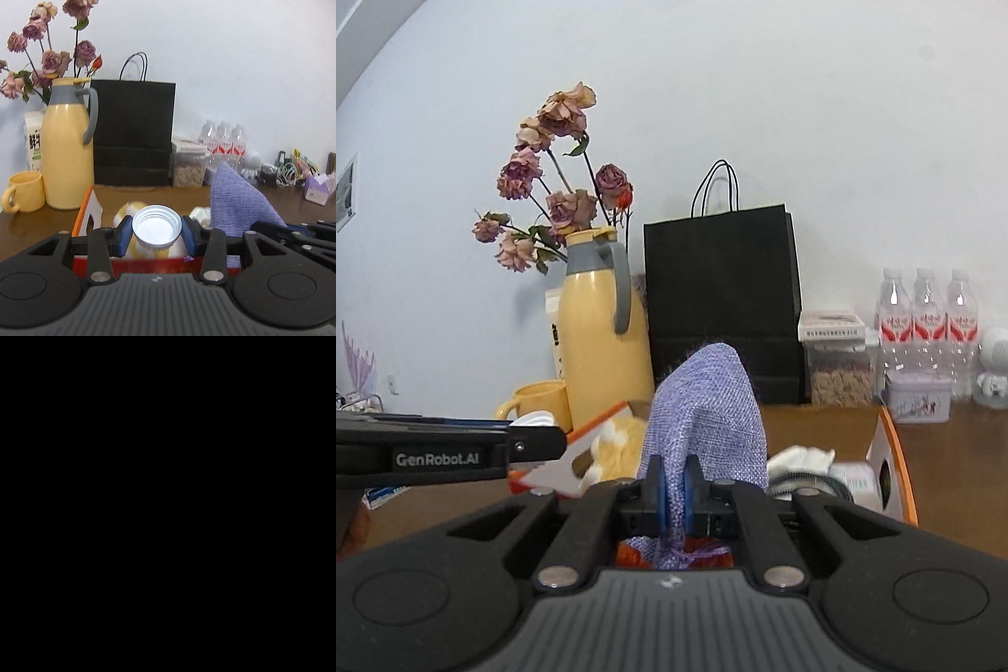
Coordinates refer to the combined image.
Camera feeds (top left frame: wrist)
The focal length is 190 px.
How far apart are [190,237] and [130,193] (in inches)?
13.12

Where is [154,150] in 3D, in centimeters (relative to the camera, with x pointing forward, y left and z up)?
(57.8, 4.0, 5.2)

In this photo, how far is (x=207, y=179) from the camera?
647mm

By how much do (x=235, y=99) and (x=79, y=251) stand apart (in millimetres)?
757

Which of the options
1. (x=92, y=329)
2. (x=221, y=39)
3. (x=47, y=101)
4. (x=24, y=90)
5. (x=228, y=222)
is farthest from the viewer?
(x=221, y=39)

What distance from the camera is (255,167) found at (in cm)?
73.9

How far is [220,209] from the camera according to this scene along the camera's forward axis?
0.642 feet

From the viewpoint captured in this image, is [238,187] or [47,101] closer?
[238,187]

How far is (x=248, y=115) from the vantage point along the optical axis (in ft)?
2.39

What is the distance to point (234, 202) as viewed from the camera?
0.19 meters

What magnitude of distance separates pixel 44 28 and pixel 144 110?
0.37 meters

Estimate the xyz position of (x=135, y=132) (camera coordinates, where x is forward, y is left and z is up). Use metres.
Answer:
(0.556, 0.096, 0.106)

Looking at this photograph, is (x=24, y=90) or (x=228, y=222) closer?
(x=228, y=222)

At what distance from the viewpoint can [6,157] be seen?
1.879 feet

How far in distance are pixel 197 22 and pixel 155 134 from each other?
484 millimetres

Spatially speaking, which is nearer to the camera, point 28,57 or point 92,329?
point 92,329

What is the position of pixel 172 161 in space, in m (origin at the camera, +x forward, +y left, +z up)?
(0.608, -0.014, 0.021)

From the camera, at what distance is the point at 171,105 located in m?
0.54

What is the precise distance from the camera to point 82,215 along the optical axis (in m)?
0.29

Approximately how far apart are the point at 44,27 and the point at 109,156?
41.7 cm

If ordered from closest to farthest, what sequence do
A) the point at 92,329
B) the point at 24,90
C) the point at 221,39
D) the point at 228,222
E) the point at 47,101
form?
the point at 92,329 < the point at 228,222 < the point at 24,90 < the point at 47,101 < the point at 221,39

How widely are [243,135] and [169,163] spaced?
329mm

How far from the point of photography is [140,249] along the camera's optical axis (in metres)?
0.22
